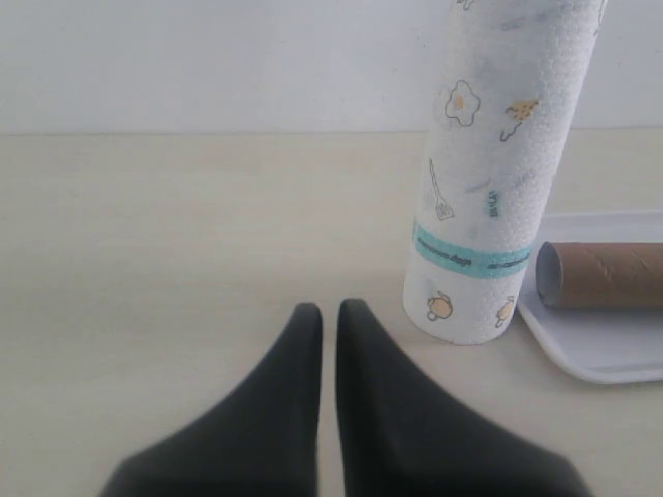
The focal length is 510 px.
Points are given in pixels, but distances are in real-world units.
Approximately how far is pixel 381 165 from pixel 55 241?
1.146ft

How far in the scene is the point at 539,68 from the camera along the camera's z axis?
261mm

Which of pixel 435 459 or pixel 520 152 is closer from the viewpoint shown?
pixel 435 459

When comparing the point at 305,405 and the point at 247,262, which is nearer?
the point at 305,405

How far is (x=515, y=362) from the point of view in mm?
349

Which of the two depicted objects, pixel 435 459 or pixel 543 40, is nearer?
pixel 435 459

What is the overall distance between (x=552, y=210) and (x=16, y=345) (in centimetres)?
47.9

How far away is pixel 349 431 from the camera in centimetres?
9.5

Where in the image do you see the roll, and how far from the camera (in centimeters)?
[487, 186], 30.0 centimeters

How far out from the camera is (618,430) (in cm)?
30.7

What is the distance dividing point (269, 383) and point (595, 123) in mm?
746

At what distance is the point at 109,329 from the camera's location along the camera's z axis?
0.37m

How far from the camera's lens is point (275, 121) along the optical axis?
66.6cm

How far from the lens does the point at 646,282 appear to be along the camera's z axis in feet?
1.20

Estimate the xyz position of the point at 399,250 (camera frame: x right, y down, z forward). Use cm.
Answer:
(6.3, 2.2, 45.8)

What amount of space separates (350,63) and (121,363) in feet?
1.46

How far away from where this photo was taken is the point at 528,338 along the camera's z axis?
36.9 centimetres

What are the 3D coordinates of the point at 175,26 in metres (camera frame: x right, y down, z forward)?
(-0.178, -0.230, 0.593)

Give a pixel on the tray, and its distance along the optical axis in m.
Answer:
[596, 357], 0.352 m
